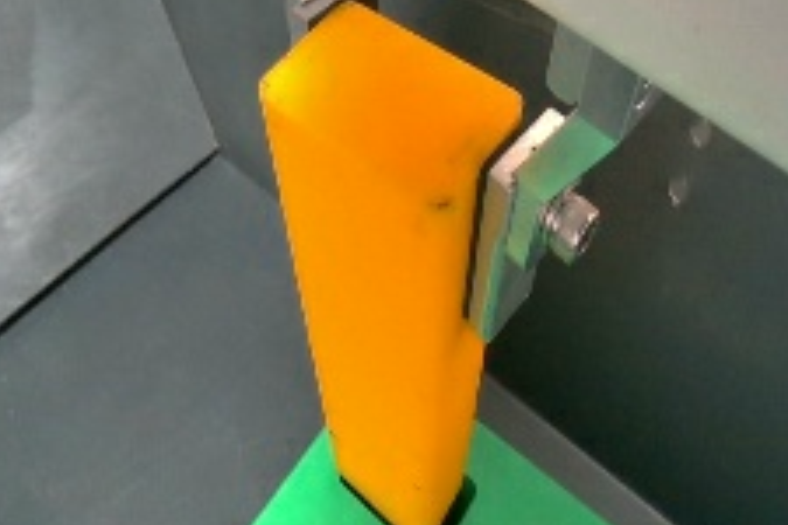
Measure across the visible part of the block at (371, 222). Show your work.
Physical size ~ 14.2 cm
Edge pixels: (336, 461), (401, 28)
Size in pixels = sqrt((401 - 336)**2 + (461 - 28)**2) = 438 px
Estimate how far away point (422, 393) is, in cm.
15.4
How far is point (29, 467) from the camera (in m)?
0.307
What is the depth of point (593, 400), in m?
0.282
